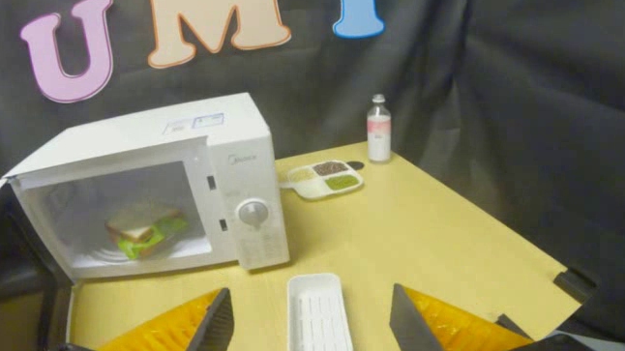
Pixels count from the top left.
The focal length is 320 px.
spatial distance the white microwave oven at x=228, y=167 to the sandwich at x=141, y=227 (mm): 228
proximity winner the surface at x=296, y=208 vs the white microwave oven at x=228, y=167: white microwave oven at x=228, y=167
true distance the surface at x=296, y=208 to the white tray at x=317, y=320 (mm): 311
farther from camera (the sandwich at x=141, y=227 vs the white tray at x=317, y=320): sandwich
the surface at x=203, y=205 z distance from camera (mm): 434
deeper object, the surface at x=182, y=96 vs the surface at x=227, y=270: surface at x=182, y=96
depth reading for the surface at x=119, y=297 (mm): 414
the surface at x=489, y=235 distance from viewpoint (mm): 493
